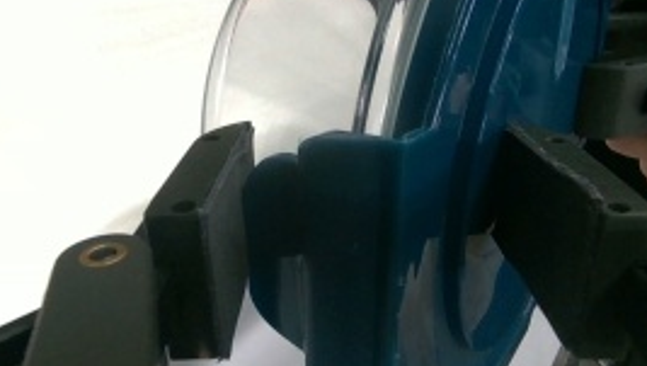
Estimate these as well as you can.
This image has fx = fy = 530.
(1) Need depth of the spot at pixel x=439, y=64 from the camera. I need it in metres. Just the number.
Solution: 0.091
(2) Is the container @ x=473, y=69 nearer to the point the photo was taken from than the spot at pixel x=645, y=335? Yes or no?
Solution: No
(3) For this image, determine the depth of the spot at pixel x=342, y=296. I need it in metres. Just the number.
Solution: 0.098
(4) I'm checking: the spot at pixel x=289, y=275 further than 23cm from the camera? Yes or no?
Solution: No
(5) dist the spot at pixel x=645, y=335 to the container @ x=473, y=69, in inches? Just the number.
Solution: 2.1
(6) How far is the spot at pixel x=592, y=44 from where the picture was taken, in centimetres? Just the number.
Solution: 16.4
